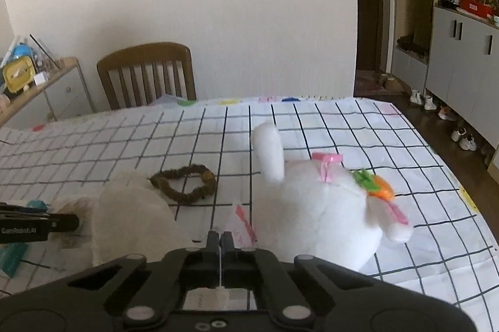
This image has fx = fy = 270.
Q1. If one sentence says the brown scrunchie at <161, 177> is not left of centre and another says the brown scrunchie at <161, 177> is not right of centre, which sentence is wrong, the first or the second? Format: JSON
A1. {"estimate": "the first"}

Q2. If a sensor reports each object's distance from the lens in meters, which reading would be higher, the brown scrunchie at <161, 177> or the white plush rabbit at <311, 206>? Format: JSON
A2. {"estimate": "the brown scrunchie"}

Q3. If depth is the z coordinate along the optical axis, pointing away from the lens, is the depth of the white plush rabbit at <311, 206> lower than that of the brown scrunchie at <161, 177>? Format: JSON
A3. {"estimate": "yes"}

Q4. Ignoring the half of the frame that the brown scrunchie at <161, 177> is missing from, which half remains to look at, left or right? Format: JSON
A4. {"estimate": "left"}

